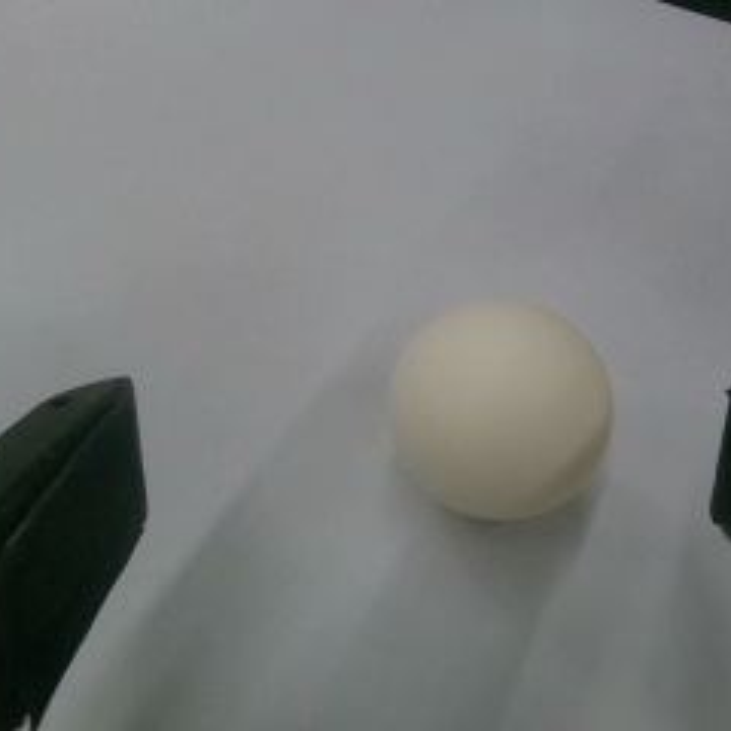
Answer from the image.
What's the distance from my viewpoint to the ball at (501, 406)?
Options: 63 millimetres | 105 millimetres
105 millimetres
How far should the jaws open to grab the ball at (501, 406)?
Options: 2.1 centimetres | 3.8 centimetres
3.8 centimetres
